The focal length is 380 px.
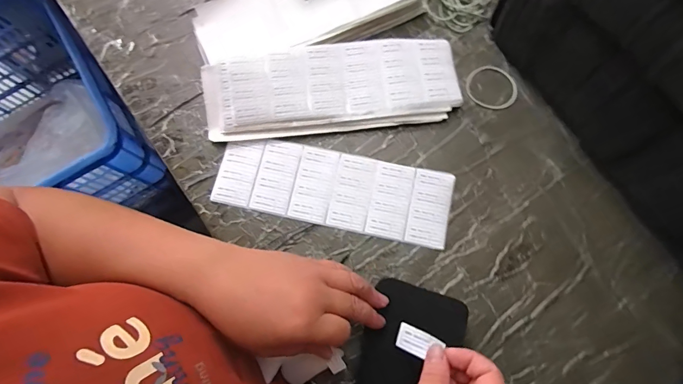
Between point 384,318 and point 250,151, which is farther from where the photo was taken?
point 250,151

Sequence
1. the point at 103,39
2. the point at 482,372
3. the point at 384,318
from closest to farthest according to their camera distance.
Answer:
the point at 482,372 < the point at 384,318 < the point at 103,39

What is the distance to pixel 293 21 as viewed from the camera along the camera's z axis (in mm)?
443

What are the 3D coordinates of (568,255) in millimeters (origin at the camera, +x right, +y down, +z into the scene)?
(236, 66, 396)

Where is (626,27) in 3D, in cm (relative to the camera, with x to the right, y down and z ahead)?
(23.4, -13.5, 31.3)

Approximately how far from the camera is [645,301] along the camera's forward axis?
0.382 m

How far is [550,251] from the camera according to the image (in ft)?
1.305

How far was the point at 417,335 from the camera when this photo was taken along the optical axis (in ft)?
1.038

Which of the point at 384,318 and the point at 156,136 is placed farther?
the point at 156,136

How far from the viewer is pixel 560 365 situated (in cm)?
37.1

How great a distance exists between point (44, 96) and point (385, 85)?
0.900 metres

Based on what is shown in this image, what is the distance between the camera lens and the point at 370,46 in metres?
0.440

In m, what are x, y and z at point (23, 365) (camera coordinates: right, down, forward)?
(-0.166, 0.090, 0.199)

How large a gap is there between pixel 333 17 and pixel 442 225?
270 mm

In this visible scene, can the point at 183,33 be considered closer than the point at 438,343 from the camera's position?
No

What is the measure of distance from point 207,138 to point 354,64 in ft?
0.616

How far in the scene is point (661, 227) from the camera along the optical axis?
0.376 m

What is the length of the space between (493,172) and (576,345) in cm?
18.8

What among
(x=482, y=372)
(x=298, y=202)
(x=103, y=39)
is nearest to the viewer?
(x=482, y=372)

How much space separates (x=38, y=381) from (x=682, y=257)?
20.63 inches

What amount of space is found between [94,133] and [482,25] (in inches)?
32.99

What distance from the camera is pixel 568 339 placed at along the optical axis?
37.7 centimetres

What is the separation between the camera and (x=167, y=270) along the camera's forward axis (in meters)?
0.302
